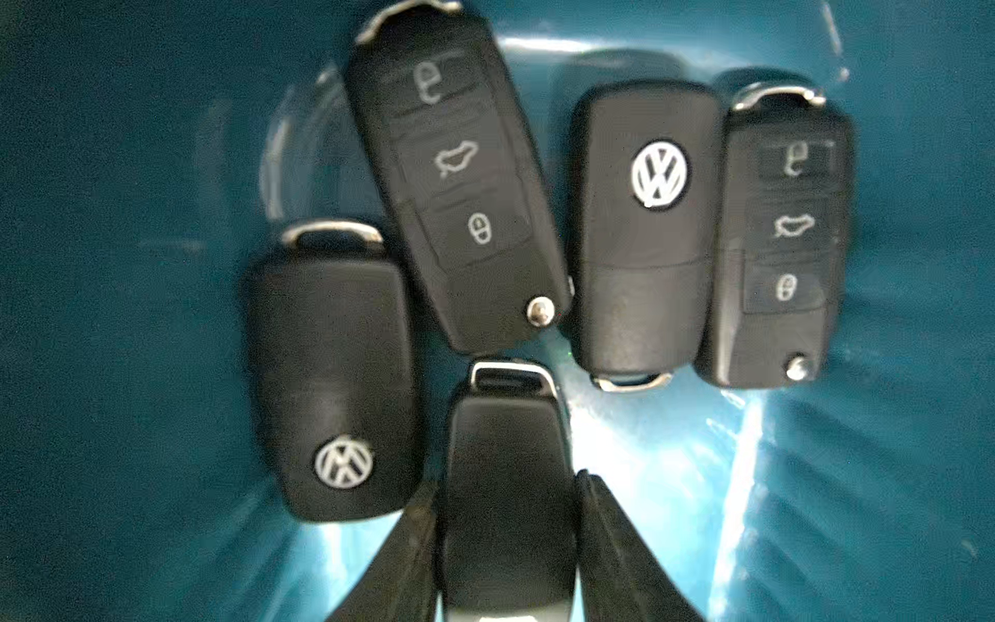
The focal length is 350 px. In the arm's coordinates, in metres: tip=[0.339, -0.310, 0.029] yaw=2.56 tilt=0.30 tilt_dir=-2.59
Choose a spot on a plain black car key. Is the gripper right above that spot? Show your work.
Plain black car key: pixel (789, 143)
Spot straight below the gripper: (504, 497)
Error right in the image ~ 0.059 m
Error up in the image ~ 0.084 m
Image right, in the arm's axes = (cos(yaw), sin(yaw)) = (cos(2.56), sin(2.56)) = (-0.836, 0.549)
Image up, in the arm's axes = (-sin(yaw), cos(yaw)) = (-0.549, -0.836)
Move = error right * image right + error up * image up = 0.059 * (-0.836, 0.549) + 0.084 * (-0.549, -0.836) = (-0.095, -0.038) m
New position = tip + move = (0.339, -0.310) + (-0.095, -0.038) = (0.244, -0.348) m
Length of the move = sqrt((-0.095)**2 + (-0.038)**2) = 0.102 m
Lined up (within 0.02 m)? 0.102 >= 0.02, so no
